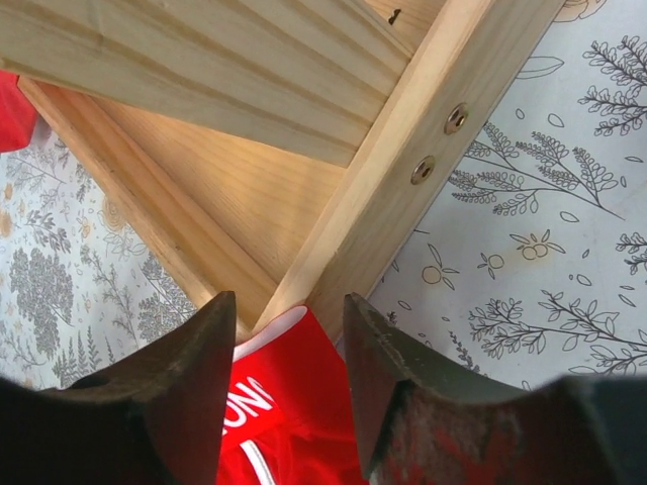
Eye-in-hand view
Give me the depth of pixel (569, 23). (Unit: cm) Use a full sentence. The camera sees pixel (569, 23) at a depth of 17.1 cm.
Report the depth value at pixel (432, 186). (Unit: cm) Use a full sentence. Pixel (432, 186) lies at roughly 18.6 cm from the camera.
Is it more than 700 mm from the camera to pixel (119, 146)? no
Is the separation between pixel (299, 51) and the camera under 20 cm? yes
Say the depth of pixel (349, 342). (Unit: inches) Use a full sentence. The distance from the camera to pixel (349, 342) is 5.0 in.
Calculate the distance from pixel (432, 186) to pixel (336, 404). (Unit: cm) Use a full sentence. A straight line from pixel (432, 186) to pixel (336, 404) would be 9.5 cm long.
